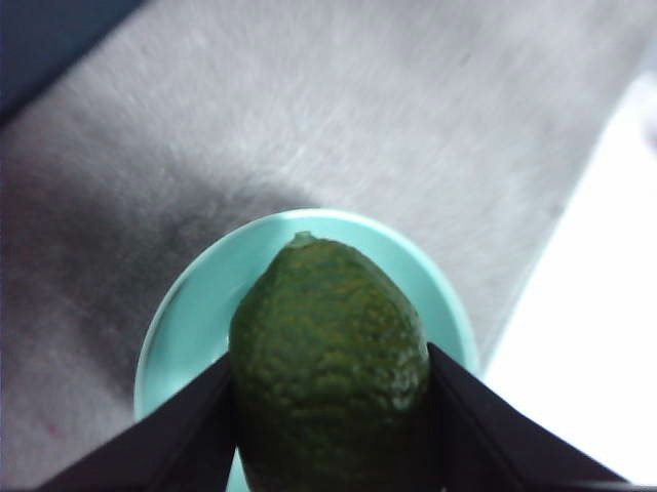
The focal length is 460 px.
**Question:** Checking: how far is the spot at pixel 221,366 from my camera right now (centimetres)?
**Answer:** About 10.7cm

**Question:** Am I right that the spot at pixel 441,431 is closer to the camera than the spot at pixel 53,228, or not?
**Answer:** Yes

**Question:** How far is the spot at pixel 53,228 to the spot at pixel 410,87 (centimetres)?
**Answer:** About 19.3cm

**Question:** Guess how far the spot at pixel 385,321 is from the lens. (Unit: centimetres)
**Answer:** About 10.8cm

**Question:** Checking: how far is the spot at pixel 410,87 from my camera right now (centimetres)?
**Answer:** About 26.6cm

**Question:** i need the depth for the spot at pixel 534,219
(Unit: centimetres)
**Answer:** About 28.1cm

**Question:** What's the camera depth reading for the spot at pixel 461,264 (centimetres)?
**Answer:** About 25.6cm

